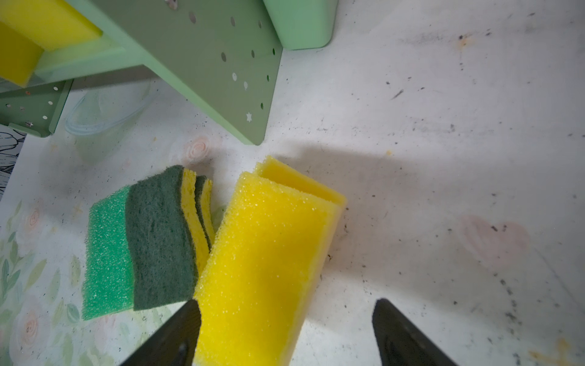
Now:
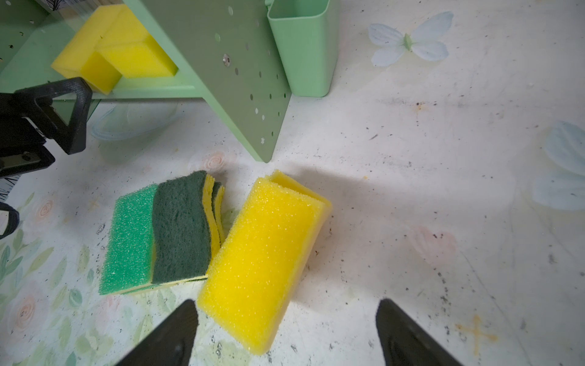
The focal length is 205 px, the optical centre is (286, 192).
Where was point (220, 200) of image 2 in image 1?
[208, 197]
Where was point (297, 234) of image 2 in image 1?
[300, 251]
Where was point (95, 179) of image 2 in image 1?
[76, 182]
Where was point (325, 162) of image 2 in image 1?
[333, 137]
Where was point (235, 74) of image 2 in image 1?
[191, 21]
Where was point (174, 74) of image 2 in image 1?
[100, 35]
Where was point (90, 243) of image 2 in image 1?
[79, 253]
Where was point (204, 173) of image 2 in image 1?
[179, 168]
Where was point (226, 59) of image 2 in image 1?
[170, 0]
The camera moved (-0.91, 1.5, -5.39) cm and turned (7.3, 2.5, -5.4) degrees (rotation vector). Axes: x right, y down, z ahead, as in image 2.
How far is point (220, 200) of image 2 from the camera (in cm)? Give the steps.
Same point in image 1: (208, 197)
Lens distortion: small
Corrected for the turn = (208, 197) rotated by (-7.3, -2.5, 5.4) degrees = (195, 216)
Disparity in x = 195 - 220 = -25 px
Pixels from centre = 195 - 286 = -91 px
Depth = (focal length × move right - pixels from centre × move ahead) / disparity = (205 × (-0.91) - (-91) × (-5.39)) / (-25) = (-186.55 - 490.49) / (-25) = -677.04 / (-25) = 27.1 cm
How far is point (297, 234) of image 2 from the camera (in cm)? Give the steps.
Same point in image 1: (300, 251)
Lens distortion: small
Corrected for the turn = (300, 251) rotated by (-7.3, -2.5, 5.4) degrees = (284, 281)
Disparity in y = 281 - 234 = 47 px
Pixels from centre = 281 - 192 = 89 px
Depth = (focal length × move down - pixels from centre × move ahead) / disparity = (205 × 1.5 - 89 × (-5.39)) / 47 = (307.5 - (-479.71)) / 47 = 787.21 / 47 = 16.7 cm
